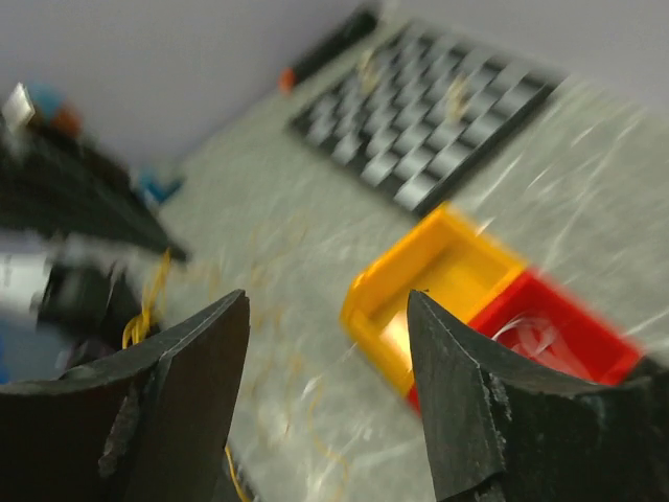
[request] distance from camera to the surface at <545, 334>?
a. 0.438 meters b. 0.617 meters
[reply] a.
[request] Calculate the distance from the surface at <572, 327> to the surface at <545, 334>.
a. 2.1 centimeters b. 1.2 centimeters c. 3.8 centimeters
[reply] c.
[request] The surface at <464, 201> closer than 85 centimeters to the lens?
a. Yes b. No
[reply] a.
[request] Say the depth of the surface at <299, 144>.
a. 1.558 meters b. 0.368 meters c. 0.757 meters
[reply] c.
